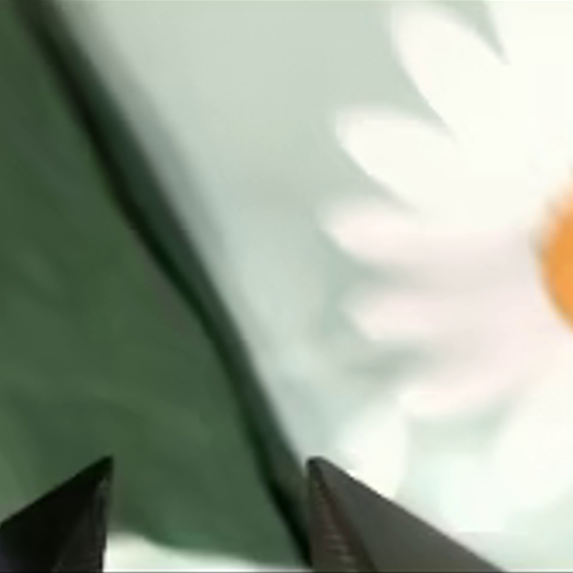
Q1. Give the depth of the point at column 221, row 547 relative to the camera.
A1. 24.2 cm

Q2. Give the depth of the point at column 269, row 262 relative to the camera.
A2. 18.4 cm

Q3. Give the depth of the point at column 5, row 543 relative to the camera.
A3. 13.2 cm

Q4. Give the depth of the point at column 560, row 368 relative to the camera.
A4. 15.8 cm

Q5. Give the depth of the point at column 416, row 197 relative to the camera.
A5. 15.9 cm

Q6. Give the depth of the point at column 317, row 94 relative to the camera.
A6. 16.0 cm

